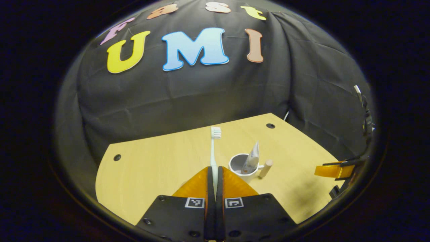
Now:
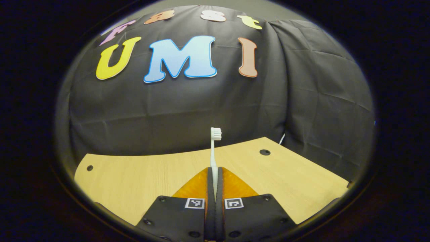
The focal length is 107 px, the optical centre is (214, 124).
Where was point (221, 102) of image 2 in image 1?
[234, 84]
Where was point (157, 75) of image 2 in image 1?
[176, 63]
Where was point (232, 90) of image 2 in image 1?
[242, 74]
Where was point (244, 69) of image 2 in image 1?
[251, 56]
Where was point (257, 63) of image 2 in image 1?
[263, 50]
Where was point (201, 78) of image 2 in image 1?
[216, 65]
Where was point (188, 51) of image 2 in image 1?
[201, 42]
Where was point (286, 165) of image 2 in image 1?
[287, 137]
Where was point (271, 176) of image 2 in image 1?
[276, 144]
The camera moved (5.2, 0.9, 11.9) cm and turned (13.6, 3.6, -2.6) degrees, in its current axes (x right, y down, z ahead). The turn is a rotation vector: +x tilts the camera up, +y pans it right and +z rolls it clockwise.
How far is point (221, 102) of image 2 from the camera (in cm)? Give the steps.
Same point in image 1: (234, 84)
Lens distortion: too large to triangulate
Estimated depth ≈ 56.7 cm
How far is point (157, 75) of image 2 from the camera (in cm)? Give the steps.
Same point in image 1: (176, 63)
Lens distortion: too large to triangulate
Estimated depth ≈ 43.7 cm
